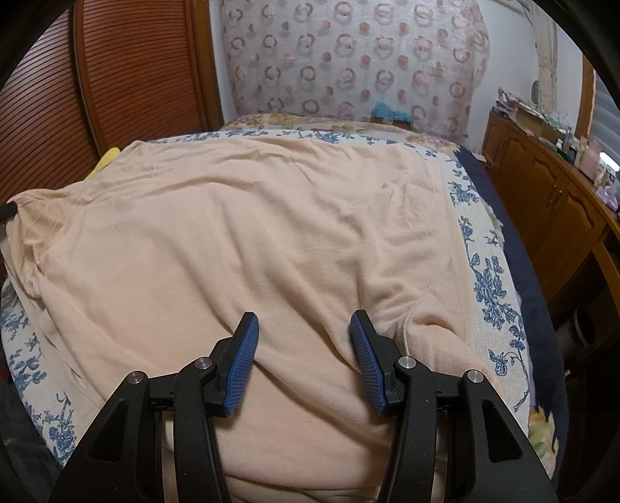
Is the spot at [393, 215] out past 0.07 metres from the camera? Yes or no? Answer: yes
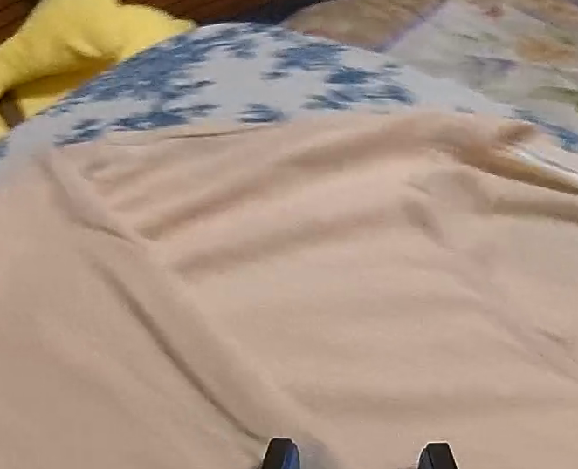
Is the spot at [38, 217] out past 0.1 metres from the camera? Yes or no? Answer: yes
